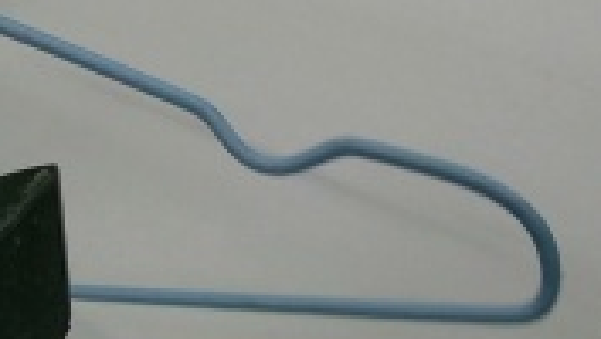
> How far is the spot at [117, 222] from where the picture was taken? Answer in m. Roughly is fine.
That's 0.30 m.
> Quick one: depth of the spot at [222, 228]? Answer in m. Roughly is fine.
About 0.29 m.
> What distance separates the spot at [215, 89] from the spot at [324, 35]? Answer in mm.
It comes to 65 mm.
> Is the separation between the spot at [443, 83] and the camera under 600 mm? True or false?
true
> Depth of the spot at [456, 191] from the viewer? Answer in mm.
About 298 mm from the camera.
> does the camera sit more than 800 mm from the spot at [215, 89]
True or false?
false
